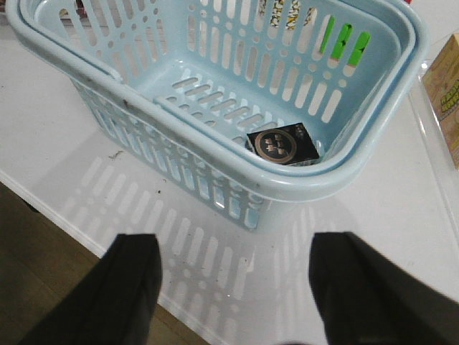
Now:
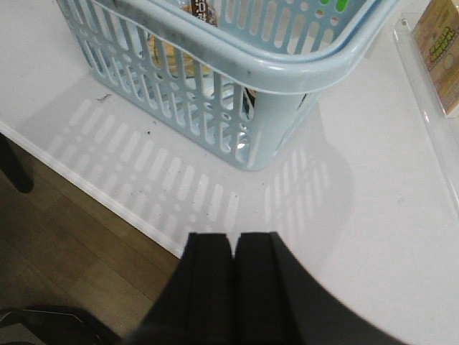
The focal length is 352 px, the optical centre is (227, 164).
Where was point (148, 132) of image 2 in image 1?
[159, 191]
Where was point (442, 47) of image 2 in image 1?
[453, 99]
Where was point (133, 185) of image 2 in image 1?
hidden
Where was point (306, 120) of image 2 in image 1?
hidden
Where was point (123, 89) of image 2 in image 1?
[134, 150]
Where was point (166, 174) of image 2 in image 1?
[175, 237]
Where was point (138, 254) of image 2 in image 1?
hidden
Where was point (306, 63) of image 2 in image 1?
[315, 177]
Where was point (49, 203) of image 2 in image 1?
hidden
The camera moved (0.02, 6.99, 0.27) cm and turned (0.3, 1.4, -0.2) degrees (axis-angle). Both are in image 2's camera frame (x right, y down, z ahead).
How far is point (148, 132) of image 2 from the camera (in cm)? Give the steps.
Match in image 1: (159, 191)
Lens distortion: small
Without the rotation = (159, 191) rotated by (-0.3, -1.4, 0.2) degrees = (150, 193)
Shift in y = 193 - 132 = 61 px
Pixels from centre = 193 - 164 = 29 px
Depth = (focal length * move down - pixels from centre * move ahead) / shift = (352 * 6.99 - 29 * 0.27) / 61 = (2460.48 - 7.83) / 61 = 2452.65 / 61 = 40.2 cm
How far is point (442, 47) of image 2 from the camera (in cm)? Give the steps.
Match in image 1: (453, 99)
Lens distortion: small
Without the rotation = (453, 99) rotated by (-0.3, -1.4, 0.2) degrees = (441, 103)
Shift in y = 103 - 47 = 56 px
Pixels from centre = 103 - 164 = -61 px
Depth = (focal length * move down - pixels from centre * move ahead) / shift = (352 * 6.99 - (-61) * 0.27) / 56 = (2460.48 - (-16.47)) / 56 = 2476.95 / 56 = 44.2 cm
